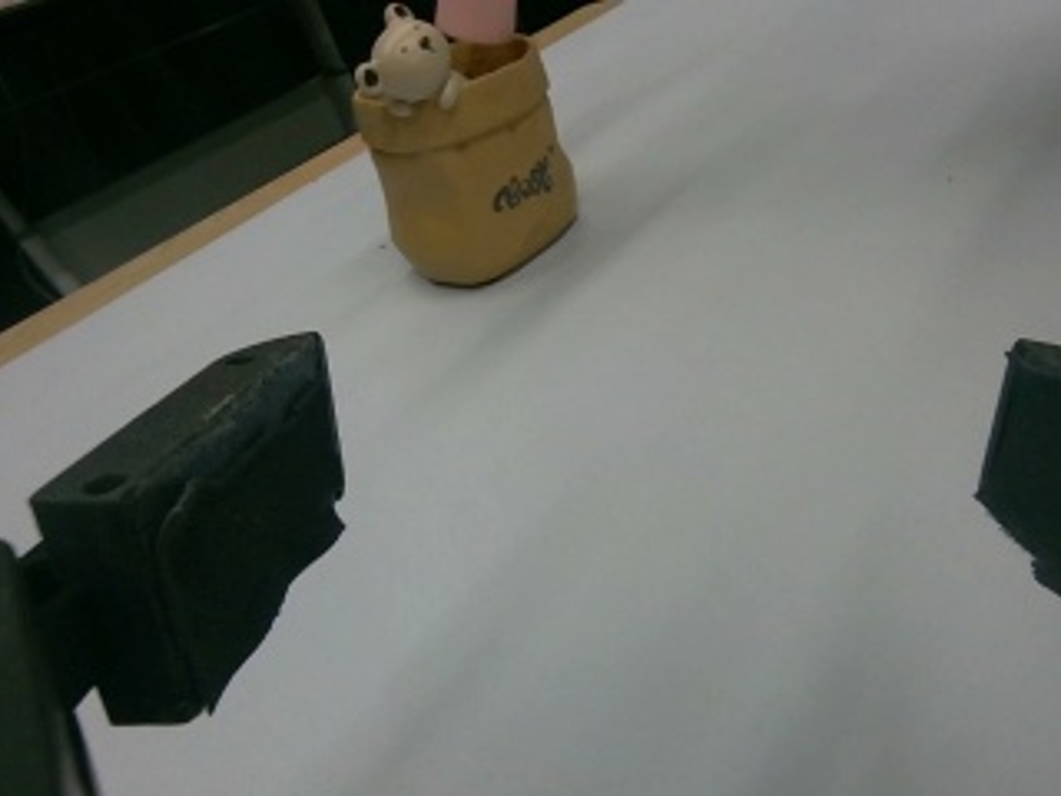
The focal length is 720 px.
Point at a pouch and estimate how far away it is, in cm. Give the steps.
Pixel: (472, 157)
Endpoints: (384, 190), (556, 138)
Apparent size = √((556 − 384)² + (190 − 138)²) = 180 px
Physical size ≈ 7.3 cm
Distance = focal length × physical size ÷ apparent size = 720 × 7.3 ÷ 180 = 29.2 cm
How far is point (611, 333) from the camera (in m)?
0.262
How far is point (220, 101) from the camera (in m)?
1.601
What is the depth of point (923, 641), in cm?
15.5
